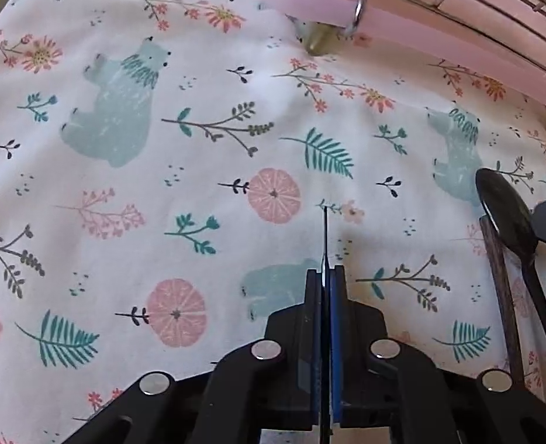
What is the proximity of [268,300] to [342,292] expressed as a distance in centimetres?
3.3

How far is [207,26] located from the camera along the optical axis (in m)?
0.15

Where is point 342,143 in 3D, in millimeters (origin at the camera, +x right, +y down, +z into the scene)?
(30, -34, 152)

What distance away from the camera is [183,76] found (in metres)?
0.15

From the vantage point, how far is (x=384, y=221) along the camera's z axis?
5.77 inches

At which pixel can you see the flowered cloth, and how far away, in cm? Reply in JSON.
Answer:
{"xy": [137, 162], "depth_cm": 13.1}

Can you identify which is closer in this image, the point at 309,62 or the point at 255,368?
the point at 255,368

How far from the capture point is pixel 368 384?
7.4 cm

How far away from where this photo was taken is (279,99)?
15.1 cm

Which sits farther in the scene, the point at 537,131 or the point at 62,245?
the point at 537,131

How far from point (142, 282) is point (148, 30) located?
114mm

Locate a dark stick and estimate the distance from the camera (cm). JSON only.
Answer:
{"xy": [501, 286], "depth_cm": 14.4}

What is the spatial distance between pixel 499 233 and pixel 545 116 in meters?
0.14

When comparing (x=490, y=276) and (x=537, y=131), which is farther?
(x=537, y=131)

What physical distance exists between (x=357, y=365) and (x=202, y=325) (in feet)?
0.20

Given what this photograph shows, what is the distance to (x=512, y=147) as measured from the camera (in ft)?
0.59

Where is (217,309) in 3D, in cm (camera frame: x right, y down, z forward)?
(-2.0, 3.1, 12.3)

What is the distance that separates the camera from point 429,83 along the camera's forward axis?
0.572ft

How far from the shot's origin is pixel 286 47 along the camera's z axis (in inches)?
6.28
